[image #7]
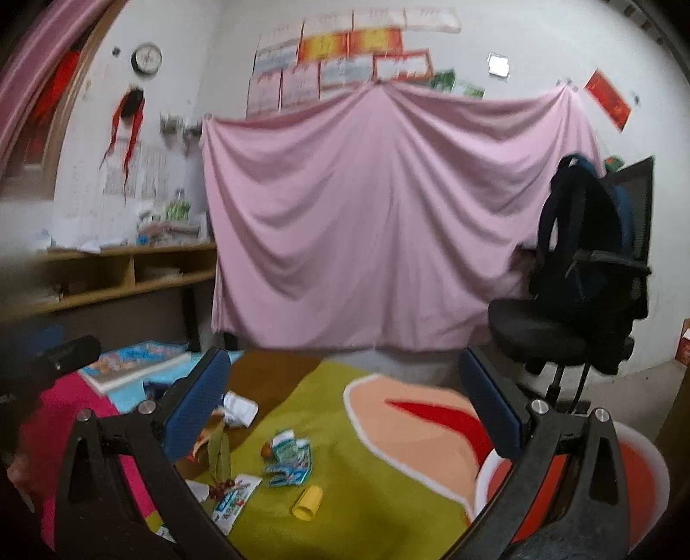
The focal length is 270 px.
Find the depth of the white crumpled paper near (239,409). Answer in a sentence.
The z-distance from the camera to the white crumpled paper near (239,409) is 9.1in.
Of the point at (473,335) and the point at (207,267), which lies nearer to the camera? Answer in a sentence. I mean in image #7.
The nearer to the camera, of the point at (473,335) and the point at (207,267), is the point at (473,335).
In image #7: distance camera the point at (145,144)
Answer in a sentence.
From where the picture was taken, the point at (145,144) is about 36.7in away.
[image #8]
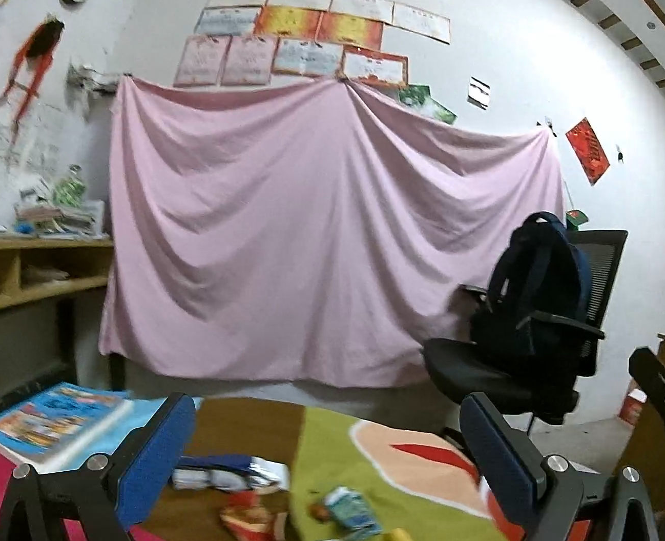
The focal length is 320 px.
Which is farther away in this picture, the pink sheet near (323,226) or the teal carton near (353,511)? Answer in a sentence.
Of the pair the pink sheet near (323,226) and the teal carton near (353,511), the one farther out is the pink sheet.
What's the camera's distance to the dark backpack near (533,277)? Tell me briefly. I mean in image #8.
The depth of the dark backpack near (533,277) is 27.1in.
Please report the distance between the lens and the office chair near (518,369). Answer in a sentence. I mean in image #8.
Looking through the camera, the office chair near (518,369) is about 26.8in away.
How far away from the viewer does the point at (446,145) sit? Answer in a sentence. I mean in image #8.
The camera sees the point at (446,145) at a depth of 43.2in.
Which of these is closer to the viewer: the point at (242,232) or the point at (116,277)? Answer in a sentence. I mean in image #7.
Of the point at (242,232) and the point at (116,277), the lower depth value goes to the point at (116,277).
